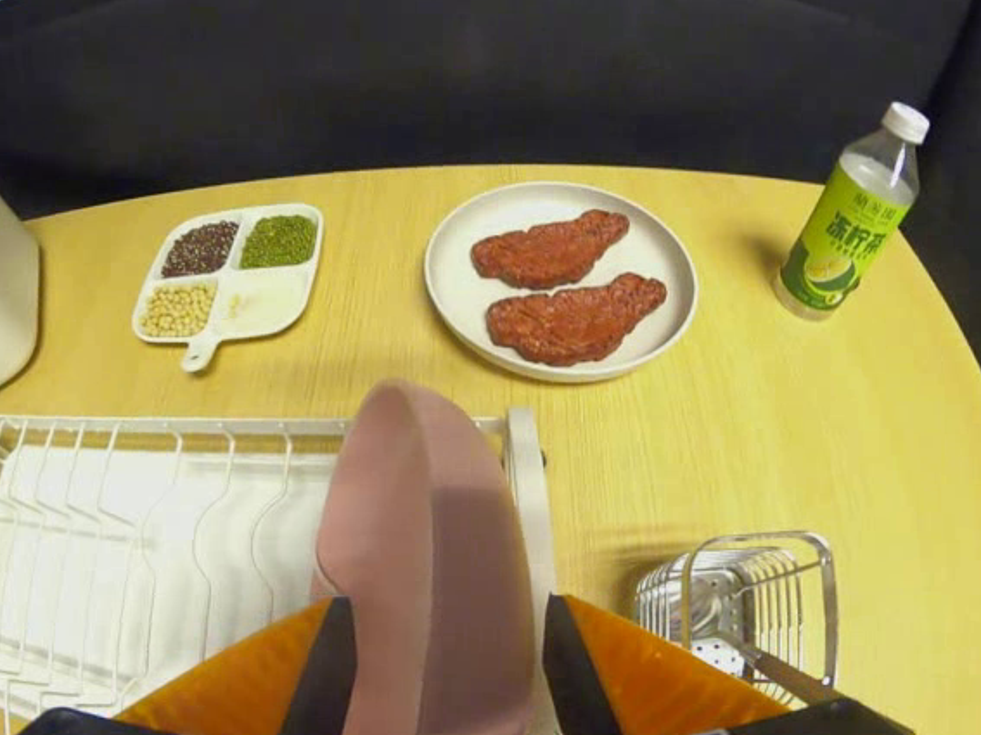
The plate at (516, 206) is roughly 19 centimeters across.
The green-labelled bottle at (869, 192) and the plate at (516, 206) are 27 centimeters apart.
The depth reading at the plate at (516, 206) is 43 centimeters.
